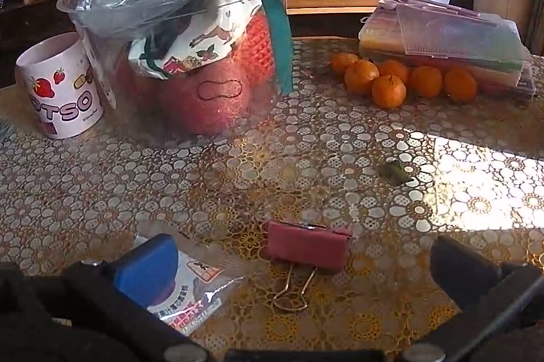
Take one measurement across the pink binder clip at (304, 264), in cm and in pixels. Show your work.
Physical size ~ 5.3 cm
Edge pixels: (299, 311), (309, 225)
Size in pixels = sqrt((309 - 299)**2 + (311 - 225)**2) = 87 px
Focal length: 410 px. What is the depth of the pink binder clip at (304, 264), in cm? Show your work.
Distance from the camera = focal length * physical size / size in pixels = 410 * 5.3 / 87 = 25.0 cm
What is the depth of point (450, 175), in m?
0.312
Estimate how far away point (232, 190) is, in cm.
31.3
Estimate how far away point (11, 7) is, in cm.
151.6
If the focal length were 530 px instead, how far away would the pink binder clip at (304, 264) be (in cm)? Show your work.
Distance from the camera = focal length * physical size / size in pixels = 530 * 5.3 / 87 = 32.3 cm
